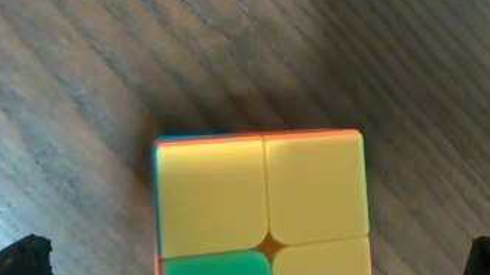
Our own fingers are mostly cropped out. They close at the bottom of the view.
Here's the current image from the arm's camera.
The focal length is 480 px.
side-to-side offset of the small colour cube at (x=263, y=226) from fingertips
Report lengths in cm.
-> 0.4 cm right
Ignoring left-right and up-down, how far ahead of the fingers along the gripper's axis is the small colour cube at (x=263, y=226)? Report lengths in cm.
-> 1.4 cm
